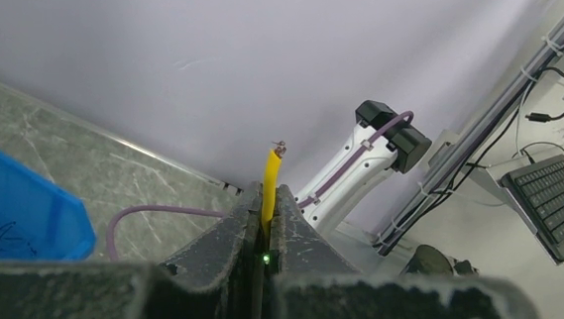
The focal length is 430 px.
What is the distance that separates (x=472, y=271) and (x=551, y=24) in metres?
0.61

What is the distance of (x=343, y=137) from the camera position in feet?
2.88

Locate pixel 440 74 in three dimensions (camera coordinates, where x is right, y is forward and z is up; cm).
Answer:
(29.4, 77.9, 15.7)

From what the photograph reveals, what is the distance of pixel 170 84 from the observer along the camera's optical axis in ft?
2.83

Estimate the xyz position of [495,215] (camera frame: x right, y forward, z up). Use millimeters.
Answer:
(586, 1170, -153)

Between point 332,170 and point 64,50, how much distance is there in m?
0.63

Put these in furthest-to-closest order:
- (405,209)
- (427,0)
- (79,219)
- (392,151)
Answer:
1. (405,209)
2. (427,0)
3. (79,219)
4. (392,151)

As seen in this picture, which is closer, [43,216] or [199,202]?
[43,216]

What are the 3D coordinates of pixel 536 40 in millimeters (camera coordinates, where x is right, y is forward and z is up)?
(462, 752, 216)

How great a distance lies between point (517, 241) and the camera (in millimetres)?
1218

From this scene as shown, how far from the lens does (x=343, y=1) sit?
2.381ft

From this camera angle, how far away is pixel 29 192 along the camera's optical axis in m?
0.62

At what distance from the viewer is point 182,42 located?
0.81 metres

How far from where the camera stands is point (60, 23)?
2.688 feet

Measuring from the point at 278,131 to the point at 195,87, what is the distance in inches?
7.44

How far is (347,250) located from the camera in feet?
3.06

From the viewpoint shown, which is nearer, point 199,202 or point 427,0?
point 427,0

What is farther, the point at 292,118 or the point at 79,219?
the point at 292,118

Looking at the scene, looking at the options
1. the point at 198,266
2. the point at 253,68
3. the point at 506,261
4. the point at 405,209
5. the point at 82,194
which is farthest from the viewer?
the point at 506,261

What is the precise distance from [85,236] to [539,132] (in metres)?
0.99

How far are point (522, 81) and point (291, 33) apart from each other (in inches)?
16.15

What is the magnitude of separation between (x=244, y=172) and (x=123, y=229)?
0.30 metres

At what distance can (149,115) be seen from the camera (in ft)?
2.99
